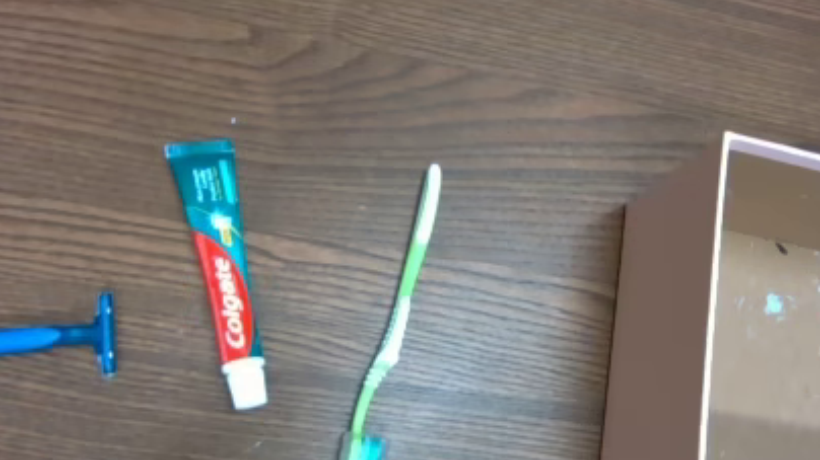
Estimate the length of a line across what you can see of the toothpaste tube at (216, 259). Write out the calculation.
True size ~ 14.4 cm
Opposite edges: (197, 142), (242, 408)
Size in pixels = sqrt((242 - 197)**2 + (408 - 142)**2) = 270 px
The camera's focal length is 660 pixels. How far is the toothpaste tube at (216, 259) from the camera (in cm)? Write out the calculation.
Depth = focal length * true size / size in pixels = 660 * 14.4 / 270 = 35.2 cm
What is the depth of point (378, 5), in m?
0.396
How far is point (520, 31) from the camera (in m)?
0.411
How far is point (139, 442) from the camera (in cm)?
32.4
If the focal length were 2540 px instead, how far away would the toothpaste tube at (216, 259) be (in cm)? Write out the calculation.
Depth = focal length * true size / size in pixels = 2540 * 14.4 / 270 = 135.5 cm
